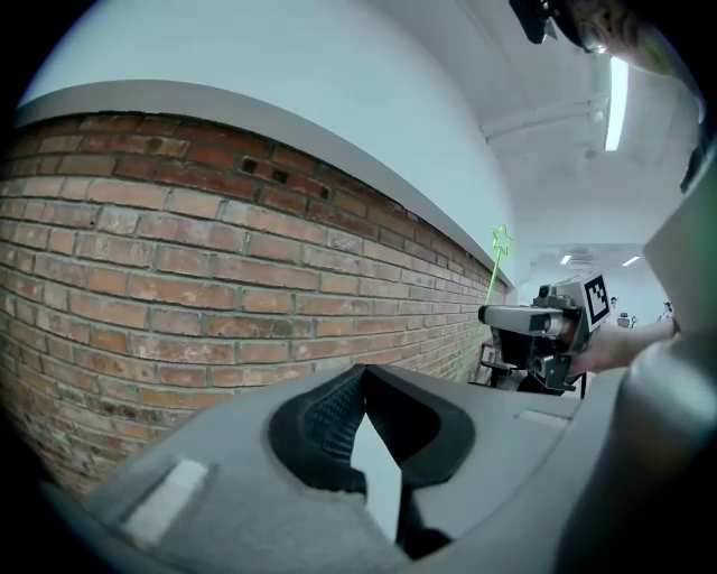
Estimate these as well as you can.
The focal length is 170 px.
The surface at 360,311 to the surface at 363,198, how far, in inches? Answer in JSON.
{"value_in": 13.3}

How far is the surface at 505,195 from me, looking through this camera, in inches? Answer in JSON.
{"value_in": 51.2}

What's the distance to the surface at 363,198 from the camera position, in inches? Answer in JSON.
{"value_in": 19.0}

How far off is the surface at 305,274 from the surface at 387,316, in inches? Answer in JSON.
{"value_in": 12.2}

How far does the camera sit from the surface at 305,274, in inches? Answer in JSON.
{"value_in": 15.4}

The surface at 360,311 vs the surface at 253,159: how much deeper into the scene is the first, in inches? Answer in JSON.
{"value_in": 7.8}

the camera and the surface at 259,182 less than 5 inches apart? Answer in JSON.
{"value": false}

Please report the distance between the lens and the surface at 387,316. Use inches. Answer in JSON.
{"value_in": 22.1}

